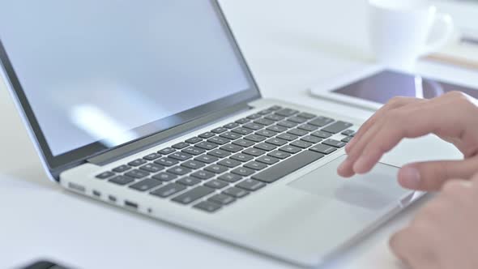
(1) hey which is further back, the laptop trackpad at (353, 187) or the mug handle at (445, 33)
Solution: the mug handle
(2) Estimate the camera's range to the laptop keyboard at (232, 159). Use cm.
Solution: 105.1 cm
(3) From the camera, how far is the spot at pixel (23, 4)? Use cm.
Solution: 104.9 cm
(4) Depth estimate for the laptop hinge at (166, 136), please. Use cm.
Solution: 110.9 cm
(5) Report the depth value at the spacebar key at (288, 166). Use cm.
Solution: 104.1 cm
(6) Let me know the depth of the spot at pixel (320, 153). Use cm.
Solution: 108.3 cm
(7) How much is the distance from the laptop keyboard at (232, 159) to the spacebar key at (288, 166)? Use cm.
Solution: 5.5 cm
